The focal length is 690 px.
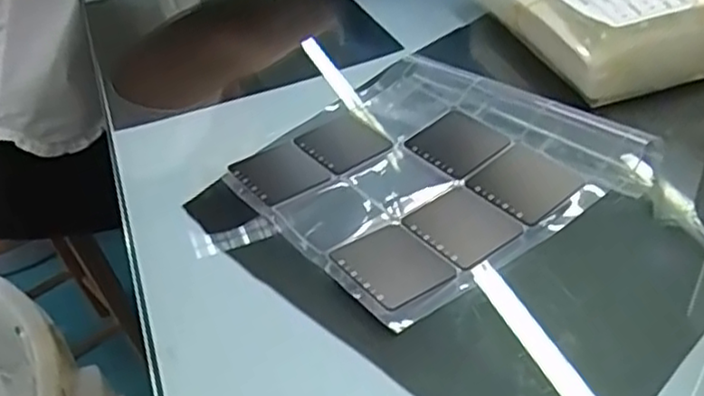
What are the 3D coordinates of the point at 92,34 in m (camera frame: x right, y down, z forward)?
(-0.281, -0.177, 0.749)

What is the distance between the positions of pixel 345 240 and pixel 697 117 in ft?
0.94

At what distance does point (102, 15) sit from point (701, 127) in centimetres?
59.1

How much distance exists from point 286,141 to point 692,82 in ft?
0.97

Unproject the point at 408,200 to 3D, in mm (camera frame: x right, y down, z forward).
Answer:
(35, 1, 424)

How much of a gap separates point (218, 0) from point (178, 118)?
0.881 feet

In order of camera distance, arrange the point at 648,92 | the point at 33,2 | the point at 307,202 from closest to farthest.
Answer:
the point at 307,202, the point at 648,92, the point at 33,2

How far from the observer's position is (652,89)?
1.627ft

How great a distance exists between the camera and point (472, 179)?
1.431ft

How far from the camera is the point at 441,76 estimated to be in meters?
0.54

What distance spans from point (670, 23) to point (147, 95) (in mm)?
541

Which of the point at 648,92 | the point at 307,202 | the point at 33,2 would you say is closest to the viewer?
the point at 307,202

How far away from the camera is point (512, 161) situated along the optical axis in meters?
0.44

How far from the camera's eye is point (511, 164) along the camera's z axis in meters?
0.44

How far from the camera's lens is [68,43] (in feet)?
2.51

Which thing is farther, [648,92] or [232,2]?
[232,2]

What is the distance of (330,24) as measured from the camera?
32.70 inches

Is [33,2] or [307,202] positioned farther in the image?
[33,2]

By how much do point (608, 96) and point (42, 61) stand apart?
611 mm

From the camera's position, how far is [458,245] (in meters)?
0.39

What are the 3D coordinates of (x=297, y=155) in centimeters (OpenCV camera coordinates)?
(-3.7, -2.9, 47.2)

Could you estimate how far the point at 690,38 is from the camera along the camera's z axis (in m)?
0.48

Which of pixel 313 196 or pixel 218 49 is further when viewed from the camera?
pixel 218 49
